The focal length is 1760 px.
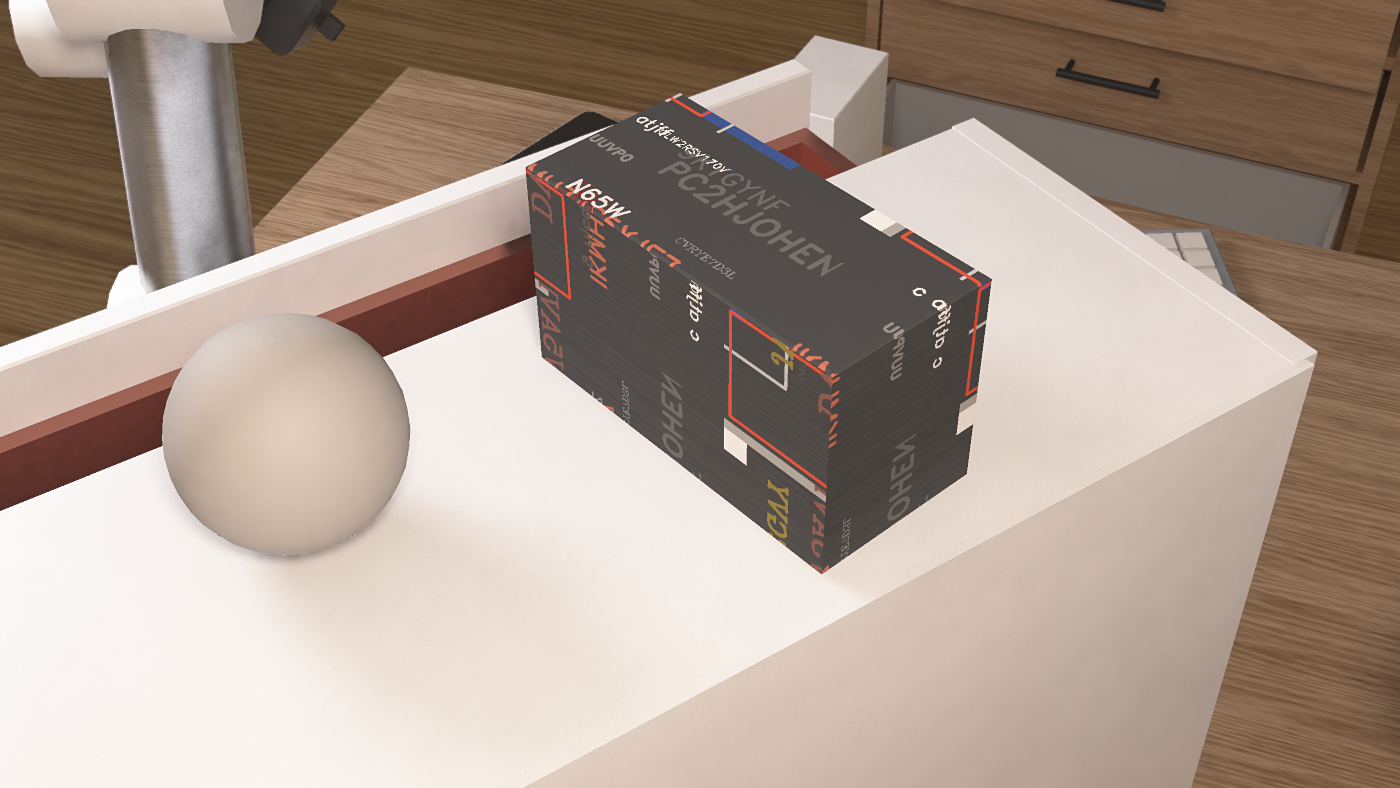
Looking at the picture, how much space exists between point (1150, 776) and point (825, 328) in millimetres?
305

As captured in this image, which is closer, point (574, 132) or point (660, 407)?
point (660, 407)

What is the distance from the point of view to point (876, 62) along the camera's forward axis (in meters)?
1.135

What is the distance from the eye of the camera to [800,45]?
2.608 metres

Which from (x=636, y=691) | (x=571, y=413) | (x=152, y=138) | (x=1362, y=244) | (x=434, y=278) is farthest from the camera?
(x=1362, y=244)

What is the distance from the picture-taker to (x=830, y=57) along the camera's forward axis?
114.0cm

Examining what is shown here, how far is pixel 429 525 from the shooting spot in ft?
1.664

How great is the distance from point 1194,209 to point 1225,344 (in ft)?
5.649

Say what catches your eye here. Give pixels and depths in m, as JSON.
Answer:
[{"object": "ball", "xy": [286, 434], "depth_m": 0.455}]

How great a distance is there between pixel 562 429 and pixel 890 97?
1.814 metres

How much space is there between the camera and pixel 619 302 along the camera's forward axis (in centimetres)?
50.8

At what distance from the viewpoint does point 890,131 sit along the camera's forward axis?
2330mm

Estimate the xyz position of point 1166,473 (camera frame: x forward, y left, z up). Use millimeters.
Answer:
(541, -143, -24)

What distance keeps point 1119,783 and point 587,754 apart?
287 mm

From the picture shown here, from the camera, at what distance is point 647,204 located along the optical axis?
49.8 centimetres

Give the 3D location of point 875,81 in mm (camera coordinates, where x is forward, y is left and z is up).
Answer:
(1136, -113, 202)

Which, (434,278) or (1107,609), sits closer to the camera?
(1107,609)

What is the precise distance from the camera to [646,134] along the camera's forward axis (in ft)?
1.724
